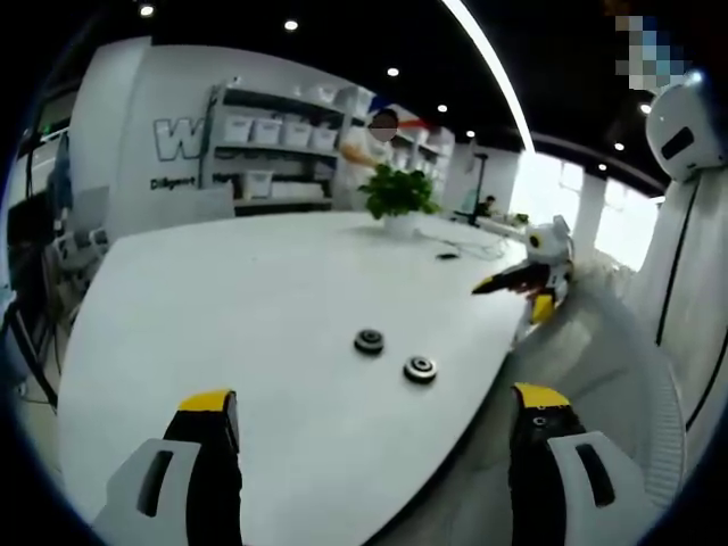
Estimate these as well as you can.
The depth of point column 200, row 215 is 99.2 cm.
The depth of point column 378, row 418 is 23.0 cm.
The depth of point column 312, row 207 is 293.3 cm.
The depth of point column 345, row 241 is 85.4 cm.
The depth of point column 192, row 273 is 45.2 cm.
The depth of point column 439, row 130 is 388.9 cm.
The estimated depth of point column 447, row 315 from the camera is 46.0 cm.
